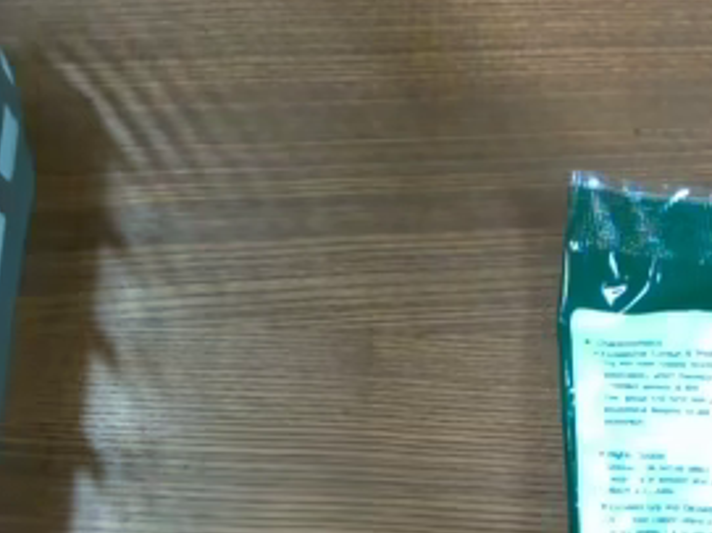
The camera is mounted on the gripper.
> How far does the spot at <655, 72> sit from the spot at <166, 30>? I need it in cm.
18.1 centimeters
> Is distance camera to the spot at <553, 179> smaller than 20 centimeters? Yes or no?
no
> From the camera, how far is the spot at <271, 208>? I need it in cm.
29.7 centimeters
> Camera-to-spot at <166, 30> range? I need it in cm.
31.5 centimeters
